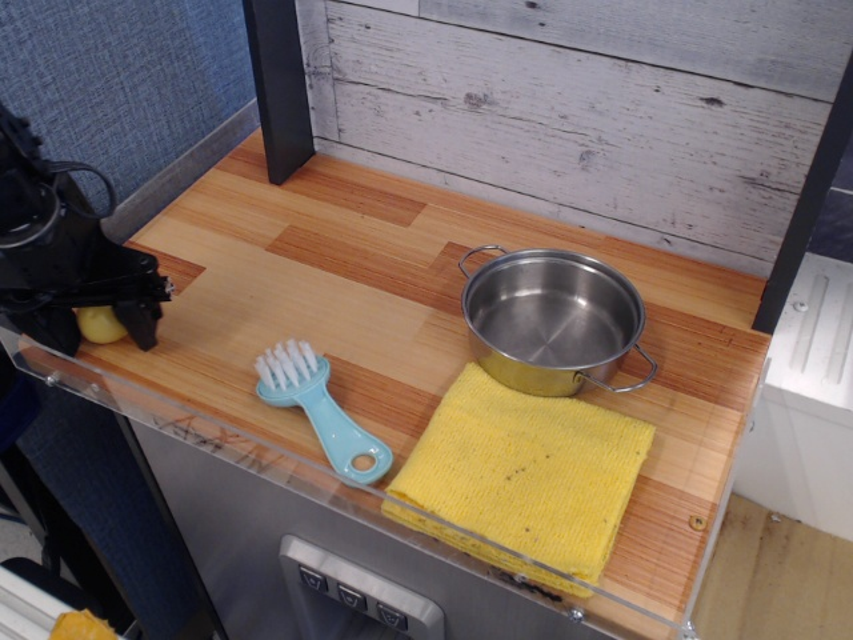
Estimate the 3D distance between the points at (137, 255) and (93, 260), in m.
0.023
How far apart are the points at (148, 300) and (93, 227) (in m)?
0.048
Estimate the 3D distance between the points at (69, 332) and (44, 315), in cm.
2.8
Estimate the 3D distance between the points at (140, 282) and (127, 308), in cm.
1.7
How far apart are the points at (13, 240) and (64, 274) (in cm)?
3.5
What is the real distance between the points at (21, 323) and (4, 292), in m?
0.019
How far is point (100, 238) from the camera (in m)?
0.428
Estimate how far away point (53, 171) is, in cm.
39.7
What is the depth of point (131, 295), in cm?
42.4
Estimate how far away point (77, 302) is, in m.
0.435
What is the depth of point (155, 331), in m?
0.469
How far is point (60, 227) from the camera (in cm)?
39.6
